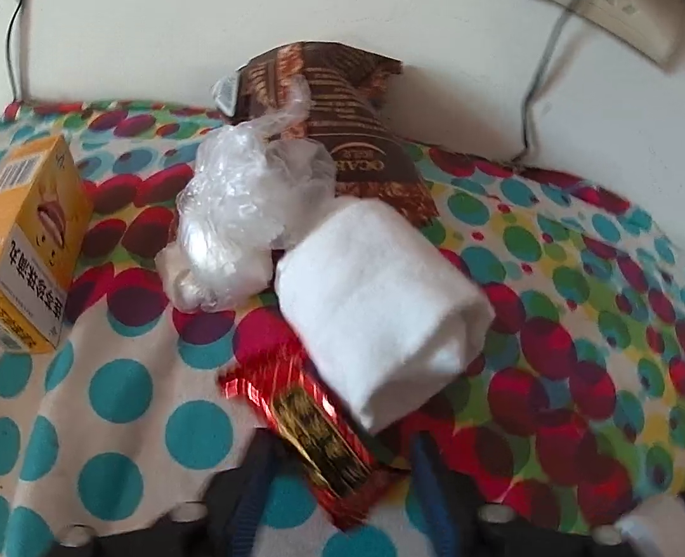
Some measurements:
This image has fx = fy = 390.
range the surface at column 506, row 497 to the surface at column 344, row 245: 0.11 meters.
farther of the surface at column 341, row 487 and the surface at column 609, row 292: The surface at column 609, row 292.
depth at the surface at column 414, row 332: 0.09 meters.
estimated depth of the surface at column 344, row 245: 0.11 meters.
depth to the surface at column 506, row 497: 0.12 meters.
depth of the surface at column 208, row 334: 0.14 meters.
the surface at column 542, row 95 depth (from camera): 0.19 meters.
